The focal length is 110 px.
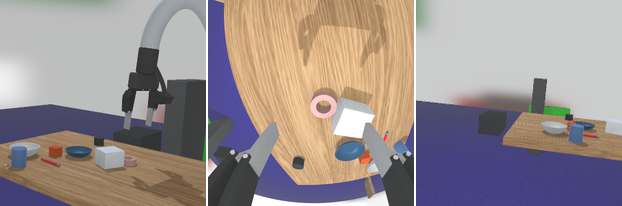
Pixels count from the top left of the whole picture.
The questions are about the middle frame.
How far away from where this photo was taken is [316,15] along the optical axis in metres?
0.16

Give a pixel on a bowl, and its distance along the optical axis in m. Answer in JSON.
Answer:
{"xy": [349, 151], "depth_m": 0.307}

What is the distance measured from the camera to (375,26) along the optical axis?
0.508 ft

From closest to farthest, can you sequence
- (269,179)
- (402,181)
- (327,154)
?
(402,181), (327,154), (269,179)

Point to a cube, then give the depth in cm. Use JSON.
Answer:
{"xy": [364, 158], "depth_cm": 28.8}

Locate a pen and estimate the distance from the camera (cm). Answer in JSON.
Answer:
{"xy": [385, 136], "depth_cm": 26.9}

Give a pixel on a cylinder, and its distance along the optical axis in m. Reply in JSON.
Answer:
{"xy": [400, 147], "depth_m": 0.263}

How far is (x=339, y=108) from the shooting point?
0.714ft

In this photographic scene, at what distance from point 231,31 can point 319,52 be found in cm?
23.5

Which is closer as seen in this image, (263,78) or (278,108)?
(263,78)

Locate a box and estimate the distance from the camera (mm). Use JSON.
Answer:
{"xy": [351, 118], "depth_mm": 195}

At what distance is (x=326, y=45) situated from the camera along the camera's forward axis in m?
0.19

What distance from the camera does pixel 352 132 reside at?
210 millimetres

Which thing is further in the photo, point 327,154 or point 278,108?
point 327,154

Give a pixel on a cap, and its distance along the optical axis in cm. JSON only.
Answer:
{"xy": [298, 163], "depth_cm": 31.8}

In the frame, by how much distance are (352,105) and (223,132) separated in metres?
1.57

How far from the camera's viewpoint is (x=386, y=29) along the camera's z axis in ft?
0.50

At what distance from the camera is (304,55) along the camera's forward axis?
0.20 meters

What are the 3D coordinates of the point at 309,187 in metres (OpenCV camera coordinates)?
(-0.098, 2.021, 2.032)

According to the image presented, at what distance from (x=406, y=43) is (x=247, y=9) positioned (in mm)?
388

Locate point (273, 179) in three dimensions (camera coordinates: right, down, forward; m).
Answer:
(-0.936, 1.768, 1.982)

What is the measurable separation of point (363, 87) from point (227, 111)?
1.65 meters

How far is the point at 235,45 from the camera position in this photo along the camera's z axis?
0.19m
